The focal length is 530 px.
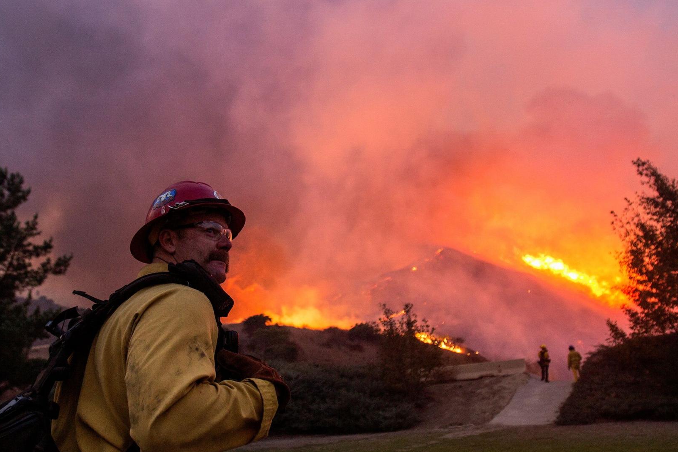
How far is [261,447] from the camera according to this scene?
56.0 feet

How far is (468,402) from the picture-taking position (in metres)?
23.6

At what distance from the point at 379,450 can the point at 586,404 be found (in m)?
7.94

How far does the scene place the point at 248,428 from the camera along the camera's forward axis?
1.71 metres

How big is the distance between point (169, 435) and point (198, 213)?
3.51ft

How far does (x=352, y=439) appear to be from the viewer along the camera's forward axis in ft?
57.3

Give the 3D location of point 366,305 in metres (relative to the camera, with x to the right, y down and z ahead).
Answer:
(3.58, 10.15, 67.23)

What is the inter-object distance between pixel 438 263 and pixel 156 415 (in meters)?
77.8

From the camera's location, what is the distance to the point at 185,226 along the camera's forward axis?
2.34 metres

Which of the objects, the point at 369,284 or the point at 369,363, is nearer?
the point at 369,363

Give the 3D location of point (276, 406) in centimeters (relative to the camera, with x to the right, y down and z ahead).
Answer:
(-21, 61, 180)

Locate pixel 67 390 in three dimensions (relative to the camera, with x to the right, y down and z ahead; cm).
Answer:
(-96, 59, 193)

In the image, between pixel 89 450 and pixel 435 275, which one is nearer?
pixel 89 450

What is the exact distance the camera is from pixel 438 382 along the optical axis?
2721cm

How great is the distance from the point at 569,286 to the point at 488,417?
58.1 m

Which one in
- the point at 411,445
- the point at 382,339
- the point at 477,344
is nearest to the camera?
the point at 411,445

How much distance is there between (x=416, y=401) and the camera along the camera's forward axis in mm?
24575

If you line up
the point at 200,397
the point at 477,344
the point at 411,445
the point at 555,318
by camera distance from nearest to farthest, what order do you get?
1. the point at 200,397
2. the point at 411,445
3. the point at 477,344
4. the point at 555,318

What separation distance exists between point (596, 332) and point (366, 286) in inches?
1273

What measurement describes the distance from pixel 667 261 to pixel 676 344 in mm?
3392

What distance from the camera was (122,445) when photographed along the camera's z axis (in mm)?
1785

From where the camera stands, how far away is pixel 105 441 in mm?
1804

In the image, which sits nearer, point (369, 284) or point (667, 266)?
point (667, 266)
